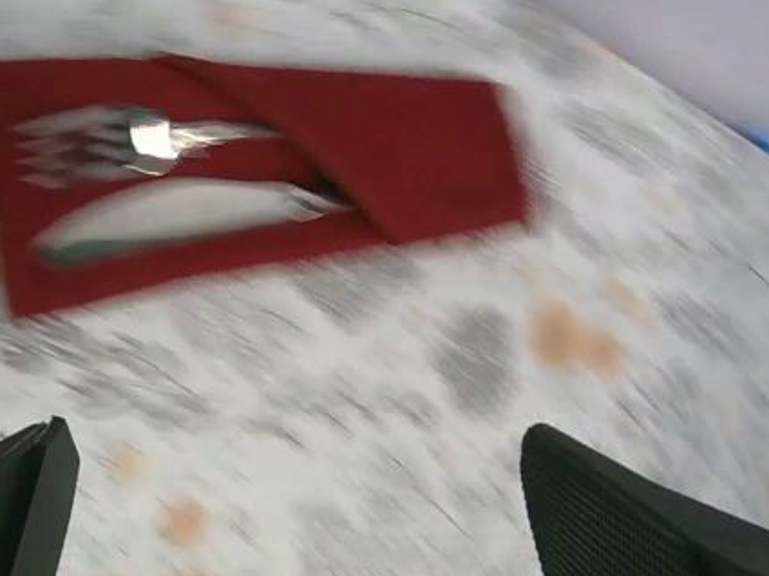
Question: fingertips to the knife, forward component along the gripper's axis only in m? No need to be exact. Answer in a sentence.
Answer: Along the tool axis, the knife sits beyond the tool tip by 0.16 metres.

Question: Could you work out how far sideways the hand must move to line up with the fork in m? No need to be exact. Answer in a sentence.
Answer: To line the gripper up with the fork, it needs to move 0.08 metres left.

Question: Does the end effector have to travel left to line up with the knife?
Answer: Yes.

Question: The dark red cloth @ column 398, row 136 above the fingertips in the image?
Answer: Yes.

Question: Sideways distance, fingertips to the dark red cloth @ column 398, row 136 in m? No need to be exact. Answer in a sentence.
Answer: The side-to-side move that centers the gripper on the dark red cloth is 0.05 metres right.

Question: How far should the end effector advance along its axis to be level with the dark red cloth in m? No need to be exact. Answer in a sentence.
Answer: The axial distance from the jaws to the dark red cloth is 0.22 metres.

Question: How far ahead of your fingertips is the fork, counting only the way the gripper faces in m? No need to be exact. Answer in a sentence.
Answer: The fingertips would come level with the fork after a forward move of 0.17 metres.

